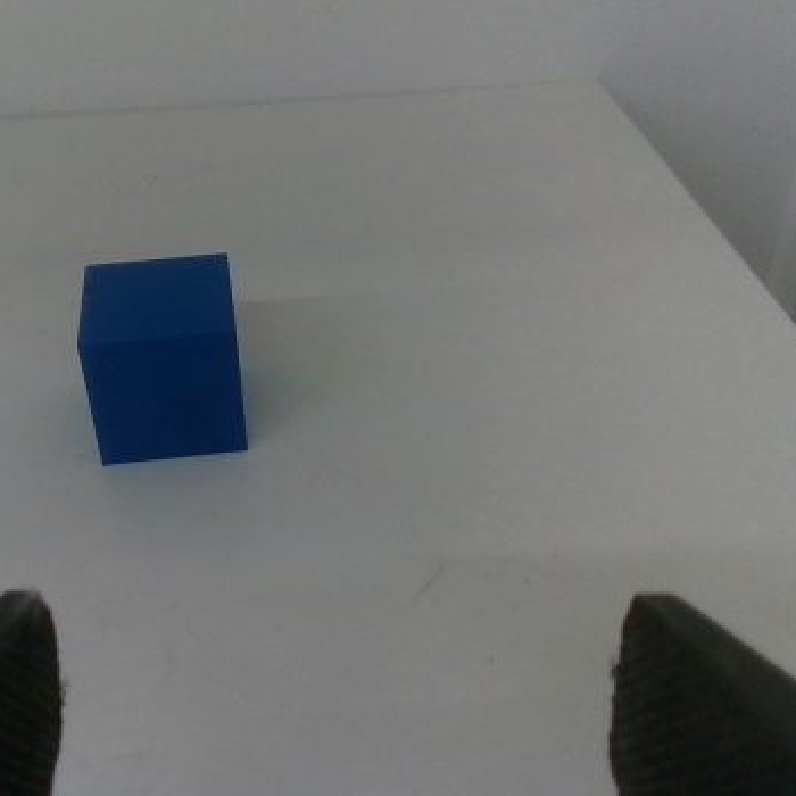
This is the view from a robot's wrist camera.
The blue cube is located 218 mm from the end effector's fingertips.
